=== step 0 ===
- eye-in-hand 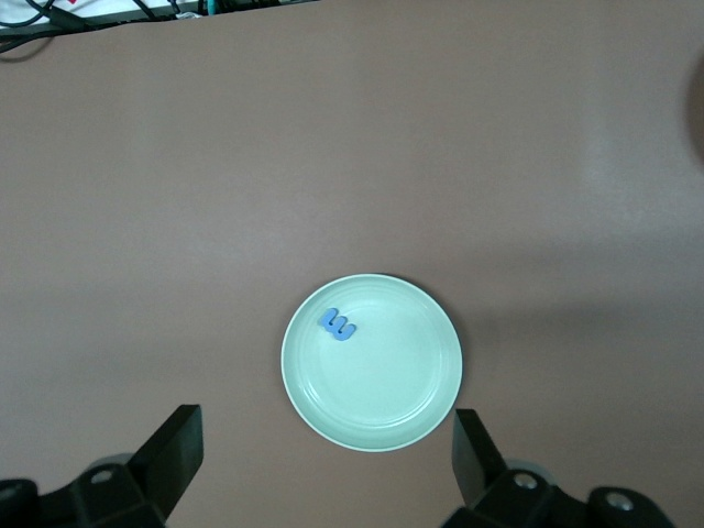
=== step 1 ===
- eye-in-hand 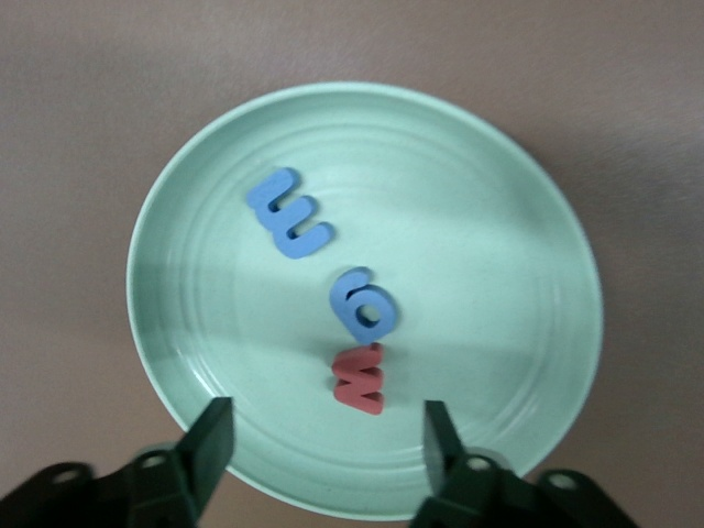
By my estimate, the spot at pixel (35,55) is 19 cm from the camera.
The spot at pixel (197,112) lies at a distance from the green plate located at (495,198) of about 13 cm.
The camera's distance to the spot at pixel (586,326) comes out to 16 cm.
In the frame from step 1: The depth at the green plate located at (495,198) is 17 cm.
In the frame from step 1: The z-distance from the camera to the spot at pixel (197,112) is 19 cm.
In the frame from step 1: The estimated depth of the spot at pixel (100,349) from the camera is 24 cm.
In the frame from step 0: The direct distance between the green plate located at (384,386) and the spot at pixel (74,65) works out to 54 cm.
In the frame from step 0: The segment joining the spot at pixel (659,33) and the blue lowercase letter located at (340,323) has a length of 46 cm.
